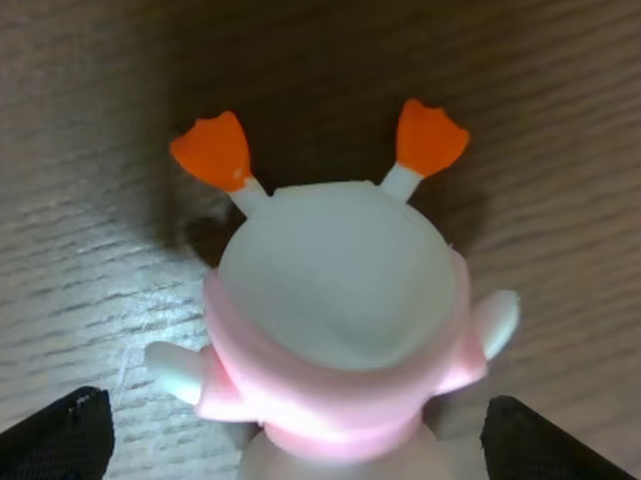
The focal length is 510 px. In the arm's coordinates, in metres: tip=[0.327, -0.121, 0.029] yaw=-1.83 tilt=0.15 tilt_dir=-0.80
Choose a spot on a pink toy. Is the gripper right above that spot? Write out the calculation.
Pink toy: pixel (352, 335)
Spot straight below the gripper: (292, 432)
Gap right in the image: about 0.010 m
Gap up in the image: about 0.020 m
Image right, in the arm's axes = (cos(yaw), sin(yaw)) = (cos(-1.83), sin(-1.83)) = (-0.256, -0.967)
Image up, in the arm's axes = (-sin(yaw), cos(yaw)) = (0.967, -0.256)
Move = gap right * image right + gap up * image up = 0.010 * (-0.256, -0.967) + 0.020 * (0.967, -0.256) = (0.017, -0.015) m
New position = tip + move = (0.327, -0.121) + (0.017, -0.015) = (0.344, -0.136) m
Distance to move = sqrt(0.017^2 + (-0.015)^2) = 0.023 m
Lined up (within 0.02 m)? 0.023 >= 0.02, so no
